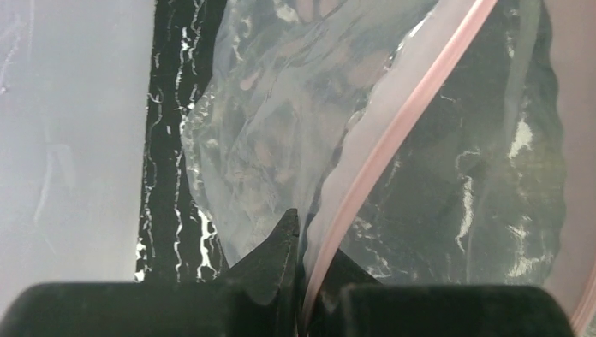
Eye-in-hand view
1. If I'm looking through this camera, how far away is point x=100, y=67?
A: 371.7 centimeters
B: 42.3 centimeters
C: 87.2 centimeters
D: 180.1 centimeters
B
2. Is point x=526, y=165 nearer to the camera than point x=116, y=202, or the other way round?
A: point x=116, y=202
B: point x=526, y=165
B
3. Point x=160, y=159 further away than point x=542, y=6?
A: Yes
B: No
A
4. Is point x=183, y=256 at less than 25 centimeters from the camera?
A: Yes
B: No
B
